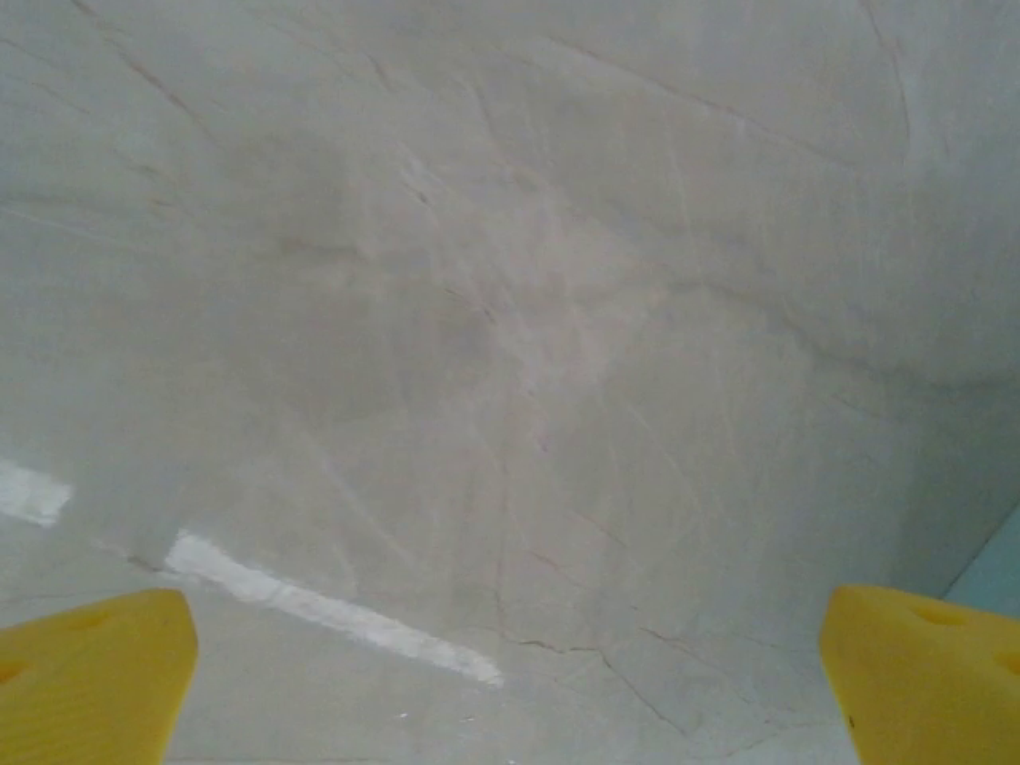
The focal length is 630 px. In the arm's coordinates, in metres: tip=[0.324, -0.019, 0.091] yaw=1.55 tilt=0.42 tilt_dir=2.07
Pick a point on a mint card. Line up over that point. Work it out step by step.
Mint card: at (1008, 563)
Going straight down, the gripper lands at: (399, 456)
Error right in the picture ≈ 0.241 m
Error up in the picture ≈ -0.075 m
Picture right, in the arm's axes = (cos(yaw), sin(yaw)) = (cos(1.55), sin(1.55)) = (0.021, 1.000)
Picture up, in the arm's axes = (-sin(yaw), cos(yaw)) = (-1.000, 0.021)
Move = error right × picture right + error up × picture up = 0.241 × (0.021, 1.000) + (-0.075) × (-1.000, 0.021) = (0.080, 0.239) m
Target = tip + move = (0.324, -0.019) + (0.080, 0.239) = (0.404, 0.220) m
Distance to move = √(0.080² + 0.239²) = 0.252 m
Lined up already (within 0.02 m)? 0.252 ≥ 0.02, so no
